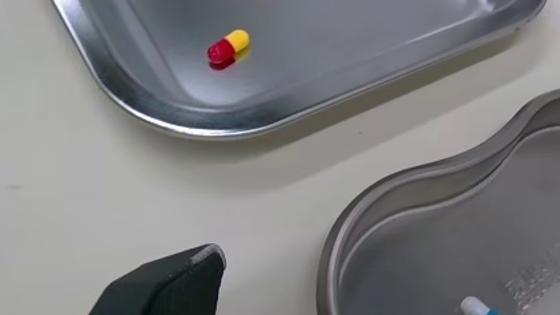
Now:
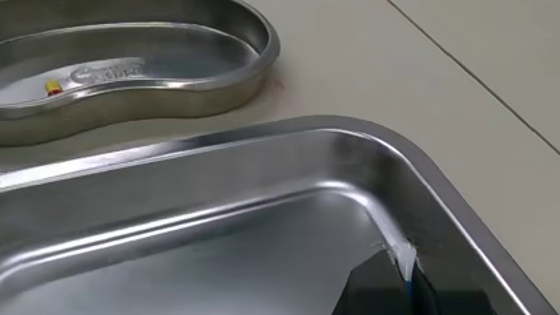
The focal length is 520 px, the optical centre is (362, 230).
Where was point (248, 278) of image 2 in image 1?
out of view
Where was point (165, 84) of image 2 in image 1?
out of view
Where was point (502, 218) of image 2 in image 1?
out of view
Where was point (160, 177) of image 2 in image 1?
out of view
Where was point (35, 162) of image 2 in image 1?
out of view
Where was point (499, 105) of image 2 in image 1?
out of view
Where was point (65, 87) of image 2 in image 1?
out of view
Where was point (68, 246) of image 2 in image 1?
out of view
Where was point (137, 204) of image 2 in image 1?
out of view
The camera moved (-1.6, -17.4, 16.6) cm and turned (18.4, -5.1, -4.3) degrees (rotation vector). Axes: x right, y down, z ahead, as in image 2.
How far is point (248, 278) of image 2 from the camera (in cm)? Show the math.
In image 1: out of view, so can't triangulate
Depth by eye ≈ 20.2 cm
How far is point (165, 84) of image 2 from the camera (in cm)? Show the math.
In image 1: out of view, so can't triangulate
Depth by eye ≈ 23.9 cm
